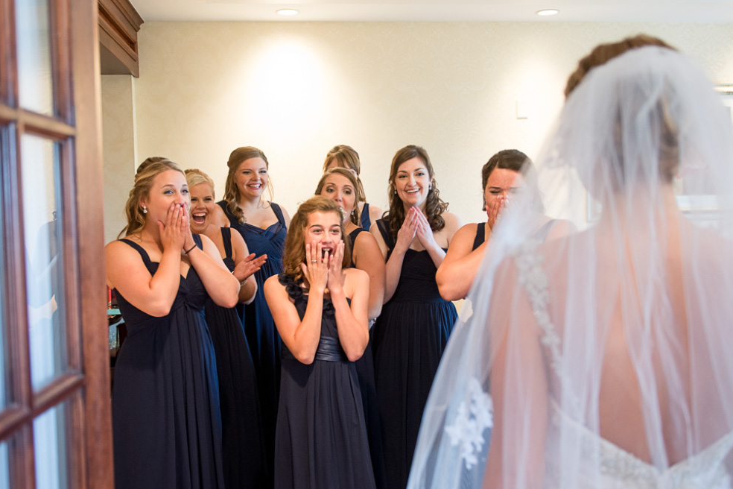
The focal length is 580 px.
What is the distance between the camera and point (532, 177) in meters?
1.03

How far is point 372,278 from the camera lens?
228 cm

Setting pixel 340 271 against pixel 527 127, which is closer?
pixel 340 271

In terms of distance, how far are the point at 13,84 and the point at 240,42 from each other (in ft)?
10.5

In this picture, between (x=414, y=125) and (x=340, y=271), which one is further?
(x=414, y=125)

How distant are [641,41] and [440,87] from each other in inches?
122

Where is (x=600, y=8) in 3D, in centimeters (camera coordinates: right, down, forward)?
(147, -148, 367)

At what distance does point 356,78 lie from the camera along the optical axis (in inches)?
154

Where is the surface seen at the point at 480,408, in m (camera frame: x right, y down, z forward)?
(0.20, 0.29, 1.04)

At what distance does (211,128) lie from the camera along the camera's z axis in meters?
3.85

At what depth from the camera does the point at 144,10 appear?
11.7 ft

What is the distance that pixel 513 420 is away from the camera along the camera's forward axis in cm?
98

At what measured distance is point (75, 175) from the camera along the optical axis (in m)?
1.01

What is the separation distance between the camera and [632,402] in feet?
3.07

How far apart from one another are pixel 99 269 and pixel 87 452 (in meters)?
0.33

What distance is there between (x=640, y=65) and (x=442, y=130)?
123 inches

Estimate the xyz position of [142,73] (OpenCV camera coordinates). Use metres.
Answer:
(-1.46, -1.11, 3.77)

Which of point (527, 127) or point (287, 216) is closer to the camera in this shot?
point (287, 216)

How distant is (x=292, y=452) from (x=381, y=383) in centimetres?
61

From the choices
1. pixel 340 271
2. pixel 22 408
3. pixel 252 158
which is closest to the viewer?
pixel 22 408

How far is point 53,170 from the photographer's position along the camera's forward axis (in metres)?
0.97

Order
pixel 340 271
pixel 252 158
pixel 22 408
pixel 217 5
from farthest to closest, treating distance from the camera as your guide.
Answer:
pixel 217 5 → pixel 252 158 → pixel 340 271 → pixel 22 408

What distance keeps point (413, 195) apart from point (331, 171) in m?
0.41
